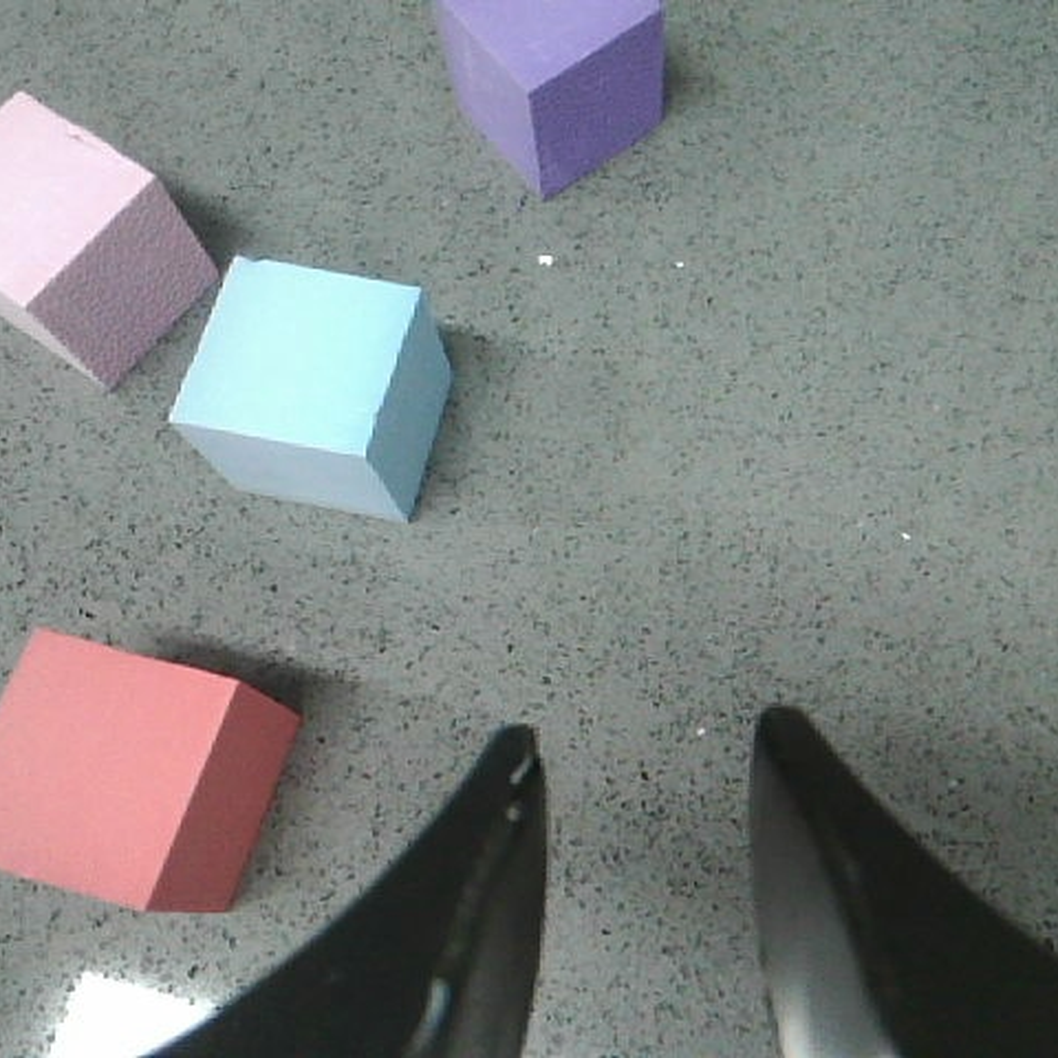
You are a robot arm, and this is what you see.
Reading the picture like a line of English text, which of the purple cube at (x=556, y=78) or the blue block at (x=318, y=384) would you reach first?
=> the blue block
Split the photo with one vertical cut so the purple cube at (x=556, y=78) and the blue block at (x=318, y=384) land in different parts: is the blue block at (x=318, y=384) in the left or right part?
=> left
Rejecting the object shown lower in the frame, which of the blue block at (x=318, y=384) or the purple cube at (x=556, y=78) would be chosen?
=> the purple cube
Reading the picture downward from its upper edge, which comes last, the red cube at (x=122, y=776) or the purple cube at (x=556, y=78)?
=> the red cube
